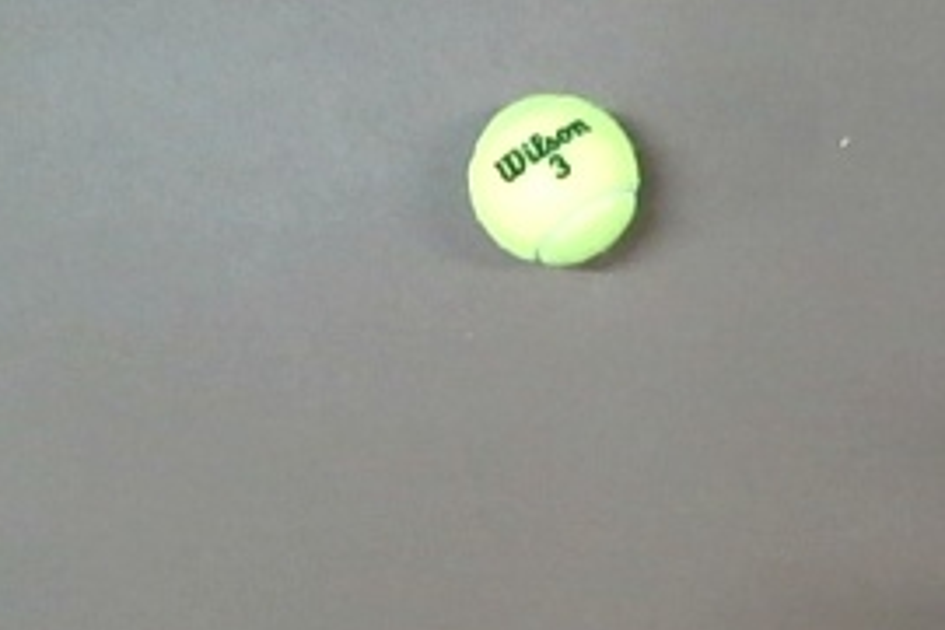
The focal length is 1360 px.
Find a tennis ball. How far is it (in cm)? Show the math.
Location: (554, 162)
Endpoints: (470, 180), (638, 180)
Size in pixels = 638 - 470 = 168 px
Physical size ≈ 6.7 cm
Depth = focal length · physical size / size in pixels = 1360 · 6.7 / 168 = 54.2 cm
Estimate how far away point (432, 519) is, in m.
0.61
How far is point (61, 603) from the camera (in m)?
0.63
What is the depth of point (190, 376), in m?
0.61
